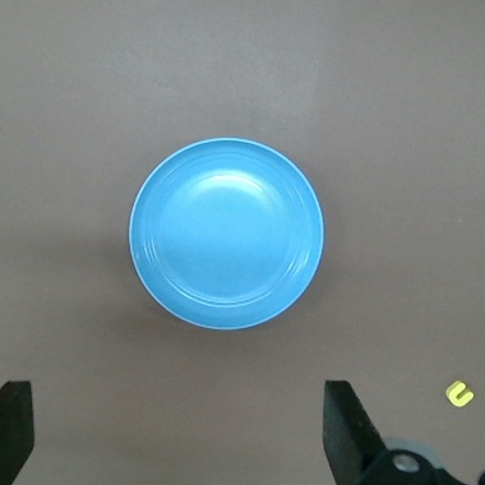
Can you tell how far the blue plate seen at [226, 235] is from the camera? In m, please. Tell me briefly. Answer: The depth is 0.520 m.
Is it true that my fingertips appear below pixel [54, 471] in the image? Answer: No.
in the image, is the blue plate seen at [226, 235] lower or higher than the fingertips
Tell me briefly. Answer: The blue plate seen at [226, 235] is higher in the image.
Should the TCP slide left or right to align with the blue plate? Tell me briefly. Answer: Hmm, right.
